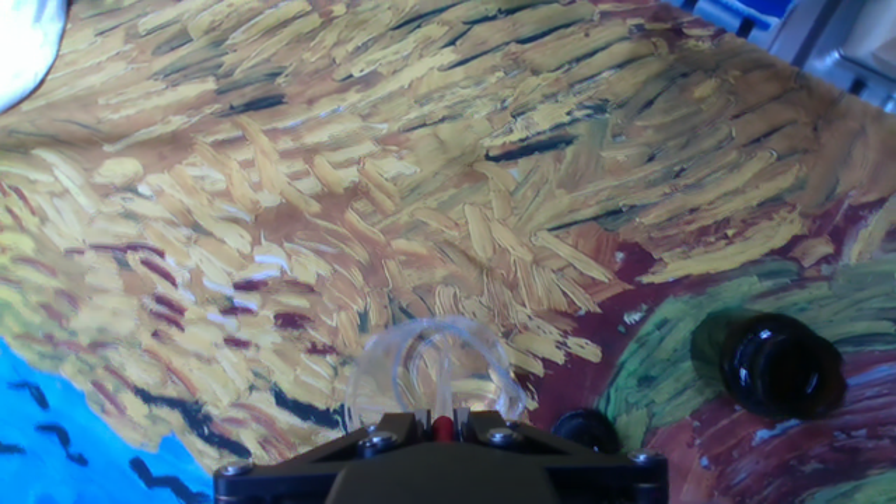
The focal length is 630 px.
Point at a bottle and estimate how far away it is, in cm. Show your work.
Pixel: (779, 367)
Edges: (765, 312), (796, 418)
Size in pixels = sqrt((796 - 765)^2 + (418 - 312)^2) = 110 px
Physical size ≈ 5.7 cm
Distance from the camera = focal length * physical size / size in pixels = 630 * 5.7 / 110 = 32.6 cm
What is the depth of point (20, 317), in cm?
46.4
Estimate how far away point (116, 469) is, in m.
0.450
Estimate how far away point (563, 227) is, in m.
0.422
